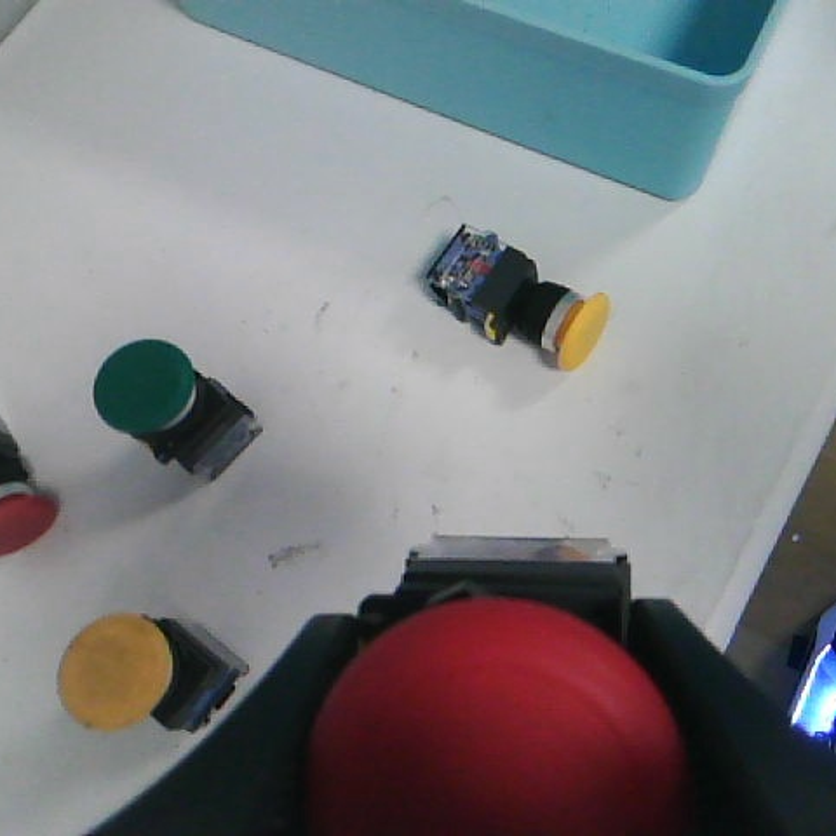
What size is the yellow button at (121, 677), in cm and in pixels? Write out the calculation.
Actual span ≈ 3.5 cm
Edges: (77, 634), (153, 709)
Span in pixels = sqrt((153 - 77)^2 + (709 - 634)^2) = 107 px
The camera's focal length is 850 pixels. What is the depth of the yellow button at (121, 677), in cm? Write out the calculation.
Depth = focal length * actual span / span in pixels = 850 * 3.5 / 107 = 27.8 cm
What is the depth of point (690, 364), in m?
0.391
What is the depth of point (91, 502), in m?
0.374
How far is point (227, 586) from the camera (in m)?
0.366
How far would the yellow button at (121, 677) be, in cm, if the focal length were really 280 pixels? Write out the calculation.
Depth = focal length * actual span / span in pixels = 280 * 3.5 / 107 = 9.2 cm
